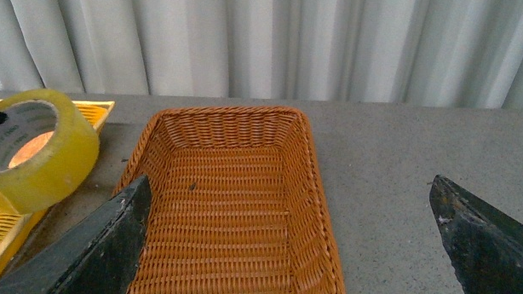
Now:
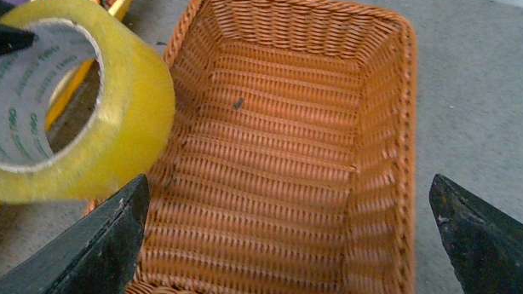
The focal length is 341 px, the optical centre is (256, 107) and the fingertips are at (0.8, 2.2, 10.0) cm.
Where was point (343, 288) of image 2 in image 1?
out of view
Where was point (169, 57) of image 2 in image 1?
[135, 161]
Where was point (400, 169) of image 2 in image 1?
[314, 191]
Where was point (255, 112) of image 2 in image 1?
[206, 190]
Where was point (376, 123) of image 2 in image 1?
[295, 176]
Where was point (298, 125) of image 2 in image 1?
[240, 192]
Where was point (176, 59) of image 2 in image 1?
[142, 156]
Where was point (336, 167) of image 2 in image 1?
[274, 214]
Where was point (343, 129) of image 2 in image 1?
[275, 189]
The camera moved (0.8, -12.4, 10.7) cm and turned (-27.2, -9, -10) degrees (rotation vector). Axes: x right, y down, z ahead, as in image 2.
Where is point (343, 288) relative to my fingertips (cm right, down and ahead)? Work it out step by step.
Same point in image 1: out of view, so can't triangulate
Depth: about 27.5 cm
Right of the camera: about 7.1 cm
Down from the camera: about 14.8 cm
Offset = (right, down, depth) - fingertips = (7.1, 14.8, 27.5) - (0.8, 2.2, 10.0) = (6.3, 12.6, 17.5) cm
Is that point where the fingertips would close? no
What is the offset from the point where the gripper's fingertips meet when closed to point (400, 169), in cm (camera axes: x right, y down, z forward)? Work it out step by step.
Same point in image 1: (314, 191)
Lens distortion: small
Without the rotation = (314, 191) rotated by (27.2, 9, 10) degrees = (369, 41)
Parallax in y = 41 - 169 = -128 px
Pixels from centre = 41 - 107 = -66 px
Depth = (focal length * move down - pixels from centre * move ahead) / parallax = (341 * (-12.4) - (-66) * 10.7) / (-128) = (-4228.4 - (-706.2)) / (-128) = -3522.2 / (-128) = 27.5 cm
Right of the camera: about 11.8 cm
Down from the camera: about 5.0 cm
Offset = (right, down, depth) - fingertips = (11.8, 5.0, 27.5) - (0.8, 2.2, 10.0) = (11.0, 2.8, 17.5) cm
Is that point where the fingertips would close? no
